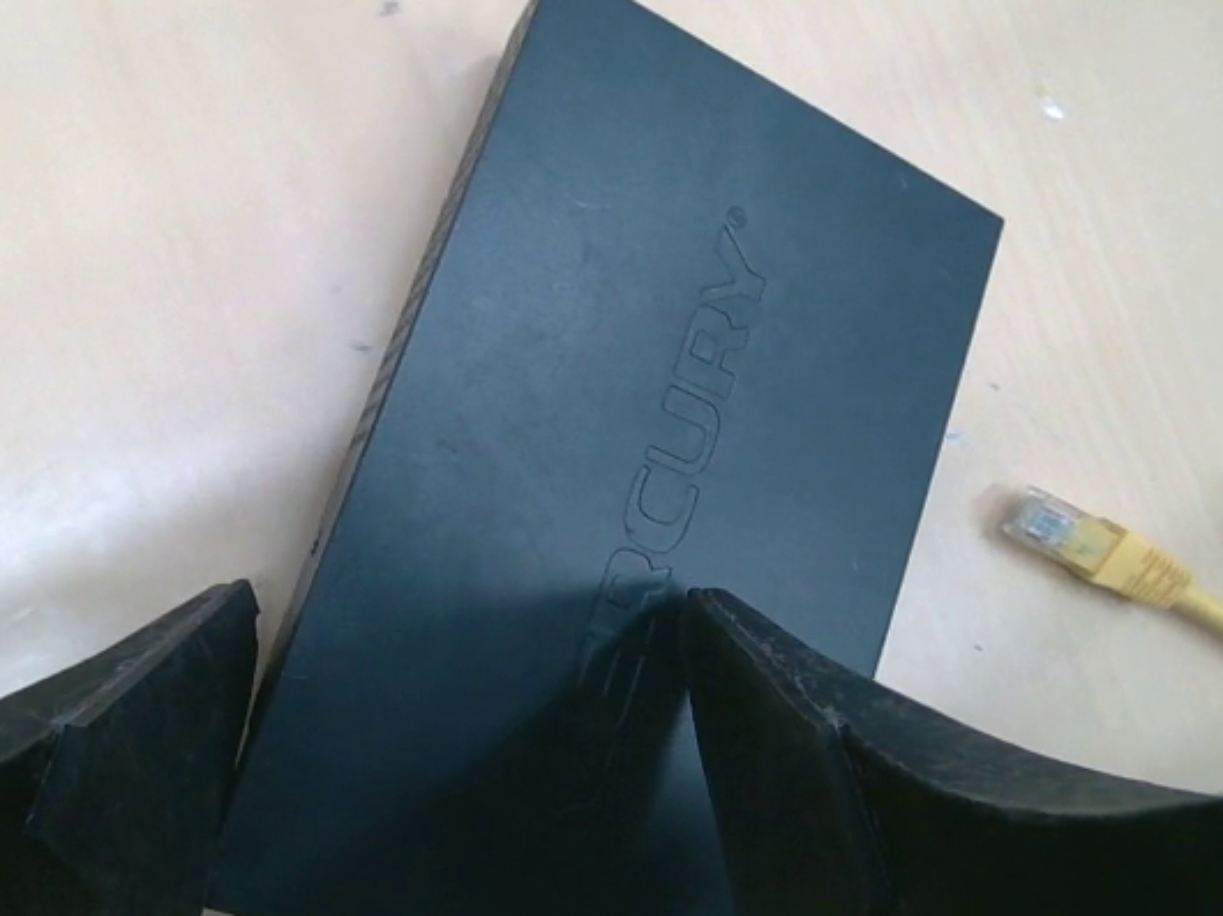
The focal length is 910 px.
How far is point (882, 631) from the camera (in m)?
0.153
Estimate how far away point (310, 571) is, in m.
0.141
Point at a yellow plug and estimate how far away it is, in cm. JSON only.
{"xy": [1090, 545], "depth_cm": 19.8}
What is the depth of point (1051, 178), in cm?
20.8
